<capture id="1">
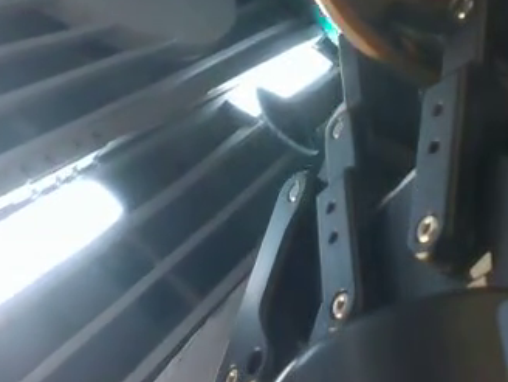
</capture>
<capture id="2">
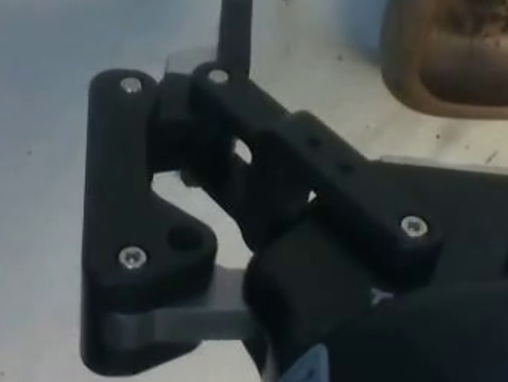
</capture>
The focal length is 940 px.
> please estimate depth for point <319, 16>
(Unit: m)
0.27
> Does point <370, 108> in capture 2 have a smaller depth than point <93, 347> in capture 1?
Yes
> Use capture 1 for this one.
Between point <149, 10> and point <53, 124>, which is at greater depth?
point <149, 10>
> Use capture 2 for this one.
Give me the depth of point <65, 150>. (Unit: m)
0.30
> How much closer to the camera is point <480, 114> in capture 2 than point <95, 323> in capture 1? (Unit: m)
2.11
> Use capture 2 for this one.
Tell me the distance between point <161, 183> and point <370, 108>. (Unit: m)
0.07
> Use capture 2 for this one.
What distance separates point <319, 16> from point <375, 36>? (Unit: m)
0.02
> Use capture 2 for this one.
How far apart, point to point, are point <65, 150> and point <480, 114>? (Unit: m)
0.13
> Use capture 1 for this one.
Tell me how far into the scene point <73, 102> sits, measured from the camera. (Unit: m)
2.93
